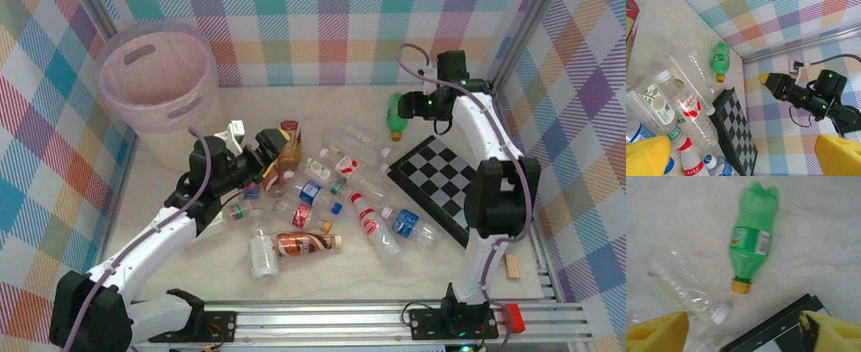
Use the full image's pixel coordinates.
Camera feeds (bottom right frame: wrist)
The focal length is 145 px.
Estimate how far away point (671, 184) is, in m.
0.31
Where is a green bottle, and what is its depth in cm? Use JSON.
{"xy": [752, 245], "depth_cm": 18.7}
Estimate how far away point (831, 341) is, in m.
0.06
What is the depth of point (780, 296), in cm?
23.8
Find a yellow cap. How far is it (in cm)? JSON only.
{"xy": [741, 286], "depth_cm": 20.0}
